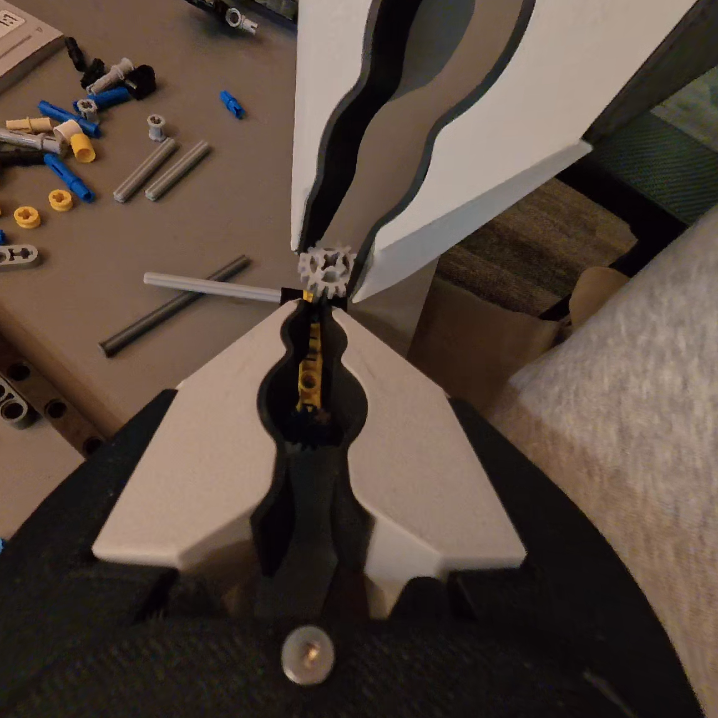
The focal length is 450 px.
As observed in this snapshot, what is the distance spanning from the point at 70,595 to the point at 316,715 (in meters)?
0.04

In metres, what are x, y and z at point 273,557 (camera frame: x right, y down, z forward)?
(-0.015, 0.033, 0.075)

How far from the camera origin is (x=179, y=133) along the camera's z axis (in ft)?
0.62

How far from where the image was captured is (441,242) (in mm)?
105

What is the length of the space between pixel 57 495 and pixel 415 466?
6.0 cm

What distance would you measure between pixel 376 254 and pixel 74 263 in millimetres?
113

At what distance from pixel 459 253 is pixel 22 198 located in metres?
1.19

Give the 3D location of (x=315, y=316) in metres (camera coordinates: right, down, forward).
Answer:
(-0.015, -0.014, 0.137)

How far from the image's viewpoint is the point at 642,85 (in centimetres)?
7.4

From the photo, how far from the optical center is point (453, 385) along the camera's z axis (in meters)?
0.19

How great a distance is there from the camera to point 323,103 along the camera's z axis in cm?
9.7

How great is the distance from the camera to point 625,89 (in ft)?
0.25

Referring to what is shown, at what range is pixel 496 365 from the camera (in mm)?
203

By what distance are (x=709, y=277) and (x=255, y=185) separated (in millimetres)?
172

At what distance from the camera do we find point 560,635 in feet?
0.20

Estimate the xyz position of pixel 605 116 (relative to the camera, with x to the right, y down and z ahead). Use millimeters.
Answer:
(40, -41, 78)

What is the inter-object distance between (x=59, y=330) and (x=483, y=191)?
134mm

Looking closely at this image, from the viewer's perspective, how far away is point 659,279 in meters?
0.17
